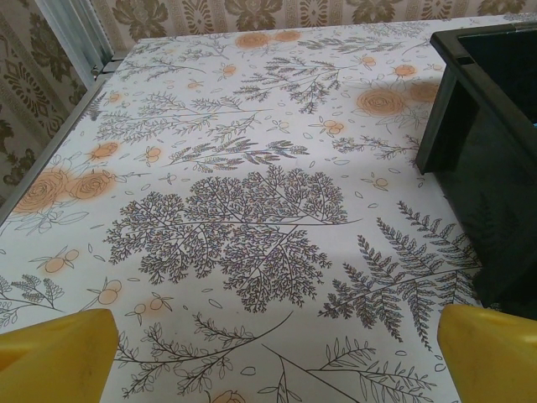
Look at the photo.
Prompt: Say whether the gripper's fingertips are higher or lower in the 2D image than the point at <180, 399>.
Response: higher

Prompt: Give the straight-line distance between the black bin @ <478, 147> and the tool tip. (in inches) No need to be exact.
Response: 5 inches

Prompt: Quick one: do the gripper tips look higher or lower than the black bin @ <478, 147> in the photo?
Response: lower

